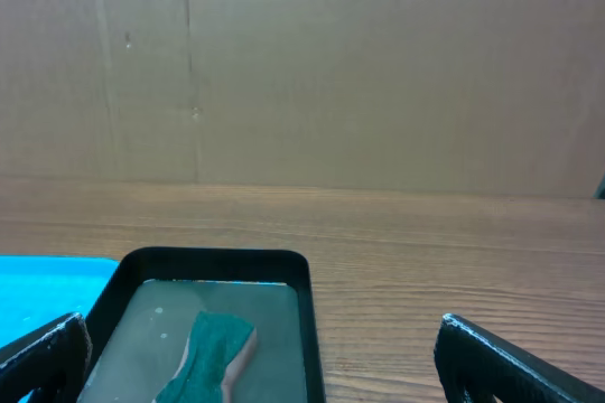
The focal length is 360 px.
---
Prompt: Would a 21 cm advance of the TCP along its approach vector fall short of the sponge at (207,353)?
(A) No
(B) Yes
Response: A

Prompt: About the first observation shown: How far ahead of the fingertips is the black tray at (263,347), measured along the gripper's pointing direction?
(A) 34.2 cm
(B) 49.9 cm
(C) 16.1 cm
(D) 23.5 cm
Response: C

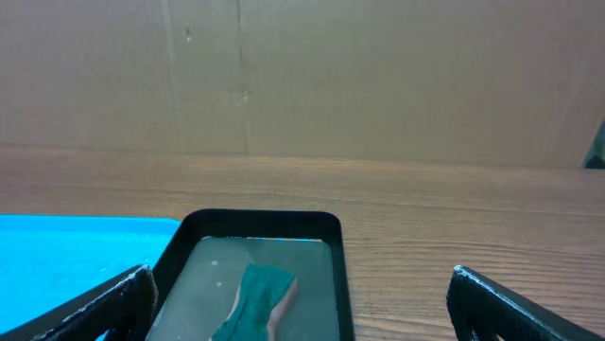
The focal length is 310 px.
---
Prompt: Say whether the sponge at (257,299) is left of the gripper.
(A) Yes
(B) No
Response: A

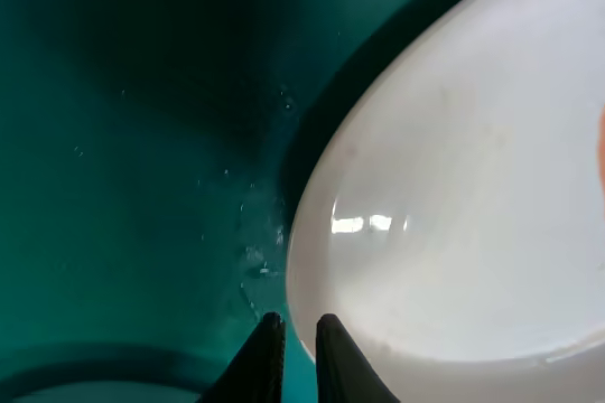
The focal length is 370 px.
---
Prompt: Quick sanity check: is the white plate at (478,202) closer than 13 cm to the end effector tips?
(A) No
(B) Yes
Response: B

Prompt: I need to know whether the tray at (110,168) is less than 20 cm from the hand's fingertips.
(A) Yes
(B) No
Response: A

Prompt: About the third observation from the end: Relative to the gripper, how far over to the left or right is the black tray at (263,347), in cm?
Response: 0.2 cm right

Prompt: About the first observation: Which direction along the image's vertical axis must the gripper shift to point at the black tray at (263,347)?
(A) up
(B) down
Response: B

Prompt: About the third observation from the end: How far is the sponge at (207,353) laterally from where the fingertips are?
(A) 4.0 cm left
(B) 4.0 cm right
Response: A

